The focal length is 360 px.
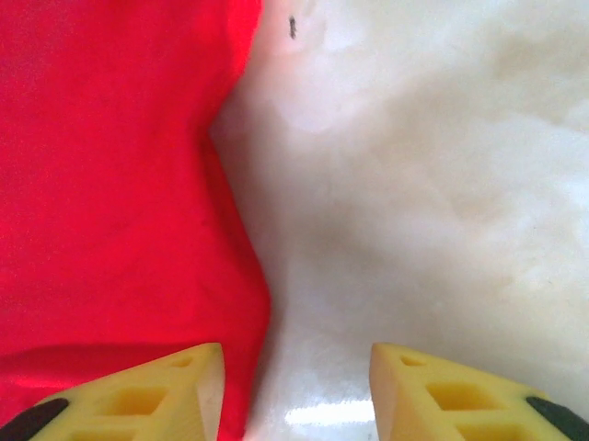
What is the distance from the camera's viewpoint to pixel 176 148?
130 mm

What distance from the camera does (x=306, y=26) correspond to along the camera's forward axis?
0.108 m

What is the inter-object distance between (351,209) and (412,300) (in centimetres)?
3.0

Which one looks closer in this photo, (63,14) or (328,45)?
(328,45)

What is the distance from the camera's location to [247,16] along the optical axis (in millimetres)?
114

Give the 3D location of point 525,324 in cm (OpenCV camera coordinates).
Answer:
(5.5, 2.4, 8.5)

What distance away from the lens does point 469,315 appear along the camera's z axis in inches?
3.56

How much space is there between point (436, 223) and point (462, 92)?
0.109 ft

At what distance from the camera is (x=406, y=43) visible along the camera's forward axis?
0.312 ft

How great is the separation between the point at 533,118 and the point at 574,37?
0.018 meters

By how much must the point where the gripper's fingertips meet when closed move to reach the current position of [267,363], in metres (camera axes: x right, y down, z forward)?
(-0.010, 0.011, 0.027)

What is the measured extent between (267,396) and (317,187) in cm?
7.2

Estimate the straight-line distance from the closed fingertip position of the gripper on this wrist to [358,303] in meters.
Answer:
0.024

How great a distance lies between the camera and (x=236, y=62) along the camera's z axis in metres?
0.118

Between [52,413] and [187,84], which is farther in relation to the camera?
[187,84]

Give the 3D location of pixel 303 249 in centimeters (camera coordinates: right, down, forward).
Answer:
(0.3, 0.8, 11.2)

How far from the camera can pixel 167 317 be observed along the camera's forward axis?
138 mm

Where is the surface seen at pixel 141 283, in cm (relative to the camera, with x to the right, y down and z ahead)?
(-6.1, 2.3, 14.3)

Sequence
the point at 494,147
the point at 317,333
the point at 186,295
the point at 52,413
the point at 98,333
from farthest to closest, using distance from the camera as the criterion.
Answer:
the point at 98,333 > the point at 186,295 > the point at 317,333 > the point at 494,147 > the point at 52,413

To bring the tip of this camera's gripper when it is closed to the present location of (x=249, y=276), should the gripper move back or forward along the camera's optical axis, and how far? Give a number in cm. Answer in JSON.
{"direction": "forward", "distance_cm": 2.6}

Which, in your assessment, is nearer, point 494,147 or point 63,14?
point 494,147

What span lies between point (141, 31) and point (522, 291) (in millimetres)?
149

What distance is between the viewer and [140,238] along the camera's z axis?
0.465ft

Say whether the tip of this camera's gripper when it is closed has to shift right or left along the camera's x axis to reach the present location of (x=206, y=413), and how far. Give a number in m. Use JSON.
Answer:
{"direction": "left", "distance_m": 0.019}

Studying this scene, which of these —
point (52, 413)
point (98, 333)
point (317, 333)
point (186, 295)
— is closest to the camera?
point (52, 413)

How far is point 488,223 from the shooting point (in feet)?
0.287

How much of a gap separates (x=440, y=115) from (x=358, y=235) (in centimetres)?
3.8
